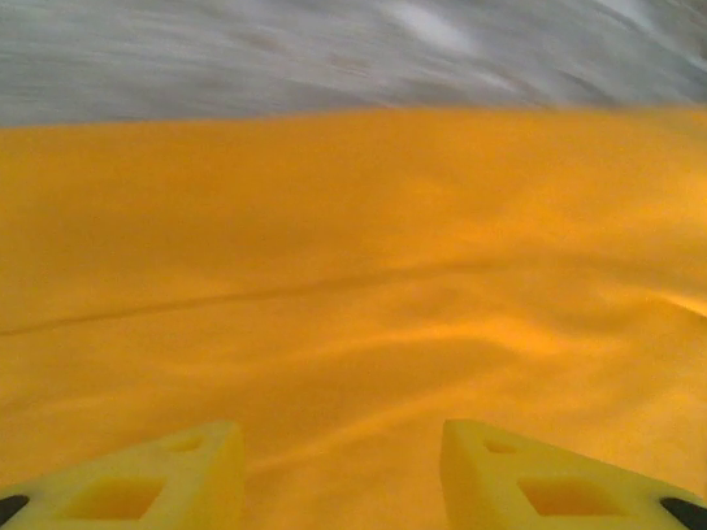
[INFO] further back: point (x=663, y=344) or point (x=64, y=512): Point (x=663, y=344)
[INFO] point (x=155, y=368) distance from point (x=545, y=137): 6 inches
[INFO] depth of point (x=155, y=368): 6 inches
[INFO] point (x=377, y=129) distance to camera: 7 inches
[INFO] point (x=98, y=372) depth estimate: 6 inches
